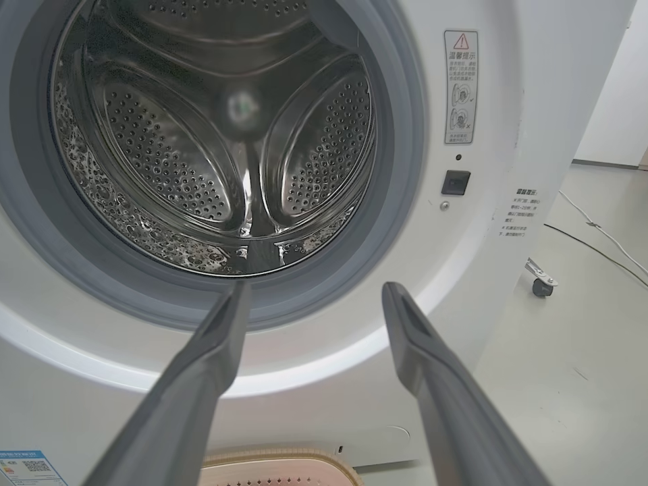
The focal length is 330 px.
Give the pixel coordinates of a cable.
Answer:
(644, 271)

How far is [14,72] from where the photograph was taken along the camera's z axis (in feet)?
0.69

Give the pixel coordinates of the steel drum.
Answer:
[214,154]

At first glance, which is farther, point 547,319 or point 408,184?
point 547,319

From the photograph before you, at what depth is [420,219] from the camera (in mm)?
293

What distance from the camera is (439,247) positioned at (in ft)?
1.01

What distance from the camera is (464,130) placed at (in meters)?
0.26

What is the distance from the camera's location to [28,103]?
0.788ft

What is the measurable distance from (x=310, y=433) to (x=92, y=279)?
320 mm

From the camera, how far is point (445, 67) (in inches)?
9.29

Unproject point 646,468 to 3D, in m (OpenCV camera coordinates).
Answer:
(0.590, 0.412, 0.547)

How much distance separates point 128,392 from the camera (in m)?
0.32

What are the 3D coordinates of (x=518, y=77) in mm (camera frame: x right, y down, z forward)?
(137, -117, 234)

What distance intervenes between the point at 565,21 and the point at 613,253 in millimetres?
1585

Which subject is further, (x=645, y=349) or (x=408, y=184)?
(x=645, y=349)

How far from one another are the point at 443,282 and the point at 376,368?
128 mm

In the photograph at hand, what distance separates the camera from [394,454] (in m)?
0.49

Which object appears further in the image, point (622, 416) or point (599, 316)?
point (599, 316)

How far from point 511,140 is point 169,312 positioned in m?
0.33
